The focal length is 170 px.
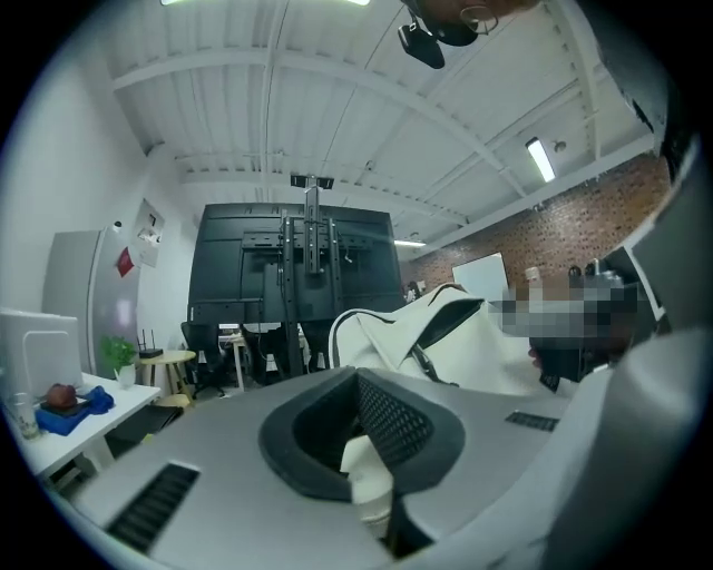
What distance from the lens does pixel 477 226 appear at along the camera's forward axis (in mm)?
3444

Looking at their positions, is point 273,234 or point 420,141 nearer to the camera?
point 273,234

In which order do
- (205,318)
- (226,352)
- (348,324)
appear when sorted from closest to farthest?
(348,324) → (205,318) → (226,352)

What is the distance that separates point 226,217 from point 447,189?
336.4 cm

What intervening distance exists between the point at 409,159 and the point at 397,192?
749 millimetres

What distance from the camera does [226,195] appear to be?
7.049ft

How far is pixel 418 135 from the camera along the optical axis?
5.215 ft

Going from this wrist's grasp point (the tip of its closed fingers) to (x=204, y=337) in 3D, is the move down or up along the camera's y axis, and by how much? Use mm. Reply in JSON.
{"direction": "down", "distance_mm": 675}

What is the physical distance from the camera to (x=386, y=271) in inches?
40.73

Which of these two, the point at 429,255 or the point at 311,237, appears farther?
the point at 429,255

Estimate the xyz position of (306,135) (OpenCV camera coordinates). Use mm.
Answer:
(-547, -1681, 1517)

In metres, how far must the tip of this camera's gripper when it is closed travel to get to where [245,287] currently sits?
0.844

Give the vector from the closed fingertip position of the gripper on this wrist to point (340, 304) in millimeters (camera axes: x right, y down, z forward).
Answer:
(-75, 48, 646)

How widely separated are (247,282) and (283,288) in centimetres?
23.5

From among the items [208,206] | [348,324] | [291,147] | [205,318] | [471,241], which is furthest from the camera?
[471,241]

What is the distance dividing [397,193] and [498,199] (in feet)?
7.987

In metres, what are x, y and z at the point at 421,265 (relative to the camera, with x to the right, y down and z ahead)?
(2.175, -0.547, 5.255)

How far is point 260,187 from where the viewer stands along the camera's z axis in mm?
2200

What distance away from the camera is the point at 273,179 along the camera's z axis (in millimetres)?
1998

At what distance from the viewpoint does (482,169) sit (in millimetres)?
2063

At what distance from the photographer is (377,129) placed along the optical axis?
5.018 feet

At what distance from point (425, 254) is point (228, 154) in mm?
5258

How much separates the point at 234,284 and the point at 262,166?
6.446 feet

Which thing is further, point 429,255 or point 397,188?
point 429,255

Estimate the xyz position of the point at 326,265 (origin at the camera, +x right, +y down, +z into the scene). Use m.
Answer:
(-0.144, -0.086, 0.854)

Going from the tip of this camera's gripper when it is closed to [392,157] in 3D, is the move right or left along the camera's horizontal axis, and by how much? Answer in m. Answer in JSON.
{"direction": "right", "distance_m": 0.508}

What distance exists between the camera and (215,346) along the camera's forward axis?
5.848ft
